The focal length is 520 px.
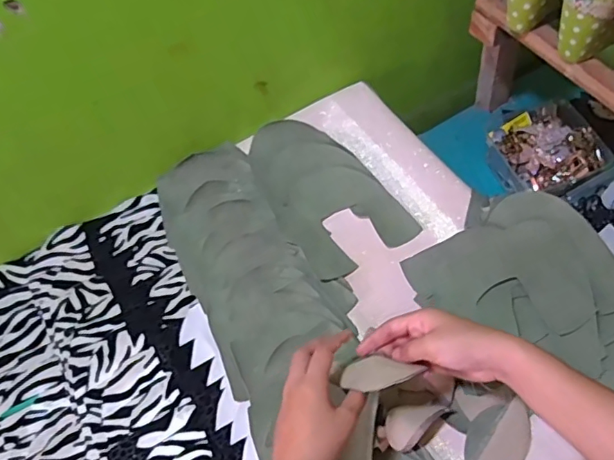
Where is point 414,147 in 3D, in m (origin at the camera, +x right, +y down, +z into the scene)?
(0.156, -0.114, 0.740)

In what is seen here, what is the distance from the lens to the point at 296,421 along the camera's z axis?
39.9 centimetres

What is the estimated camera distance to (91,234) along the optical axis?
738mm

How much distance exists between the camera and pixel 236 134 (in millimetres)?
784

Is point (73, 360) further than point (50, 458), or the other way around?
point (73, 360)

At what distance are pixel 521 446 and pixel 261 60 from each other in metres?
0.582

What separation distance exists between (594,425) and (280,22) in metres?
0.603

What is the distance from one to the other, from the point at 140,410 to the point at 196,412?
6.3 cm

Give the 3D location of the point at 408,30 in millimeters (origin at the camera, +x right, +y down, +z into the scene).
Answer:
(163, -304, 831)

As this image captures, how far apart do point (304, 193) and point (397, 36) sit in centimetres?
30.6

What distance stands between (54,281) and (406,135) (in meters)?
0.502

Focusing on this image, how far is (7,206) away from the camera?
706mm

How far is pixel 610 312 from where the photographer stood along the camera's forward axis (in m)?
0.523

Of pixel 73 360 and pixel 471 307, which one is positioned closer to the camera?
pixel 471 307

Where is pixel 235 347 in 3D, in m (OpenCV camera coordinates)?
(-0.078, 0.136, 0.598)

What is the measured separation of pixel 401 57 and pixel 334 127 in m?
0.185

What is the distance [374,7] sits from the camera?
2.556 ft

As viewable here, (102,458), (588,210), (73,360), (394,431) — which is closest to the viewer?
(394,431)

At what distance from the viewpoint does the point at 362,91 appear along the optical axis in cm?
80.4

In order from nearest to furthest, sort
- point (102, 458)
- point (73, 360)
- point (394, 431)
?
point (394, 431)
point (102, 458)
point (73, 360)

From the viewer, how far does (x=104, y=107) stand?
26.05 inches

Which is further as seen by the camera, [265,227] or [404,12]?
[404,12]

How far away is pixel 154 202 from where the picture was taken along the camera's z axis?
76.1cm
